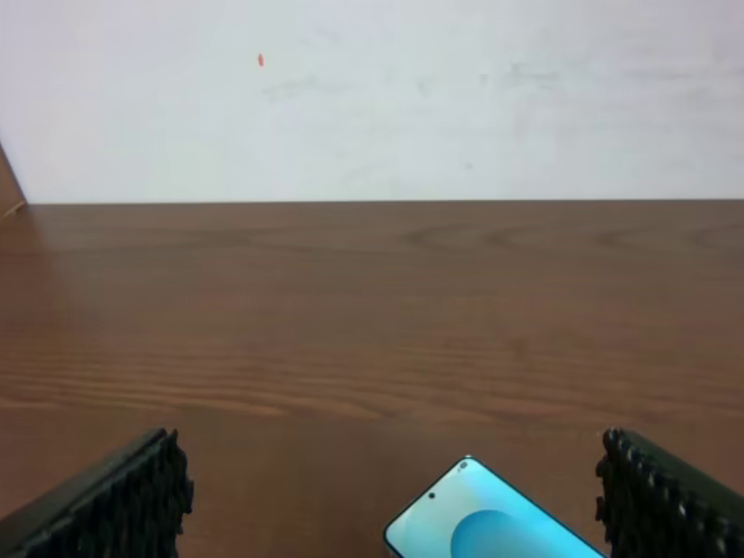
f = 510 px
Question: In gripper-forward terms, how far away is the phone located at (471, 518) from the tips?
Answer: around 10.3 centimeters

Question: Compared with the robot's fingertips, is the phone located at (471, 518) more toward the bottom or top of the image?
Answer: bottom

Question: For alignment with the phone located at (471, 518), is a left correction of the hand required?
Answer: no

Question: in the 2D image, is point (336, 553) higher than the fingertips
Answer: no

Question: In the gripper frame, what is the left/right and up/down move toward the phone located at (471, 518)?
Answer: 3.5 centimeters to the right / 14.6 centimeters down

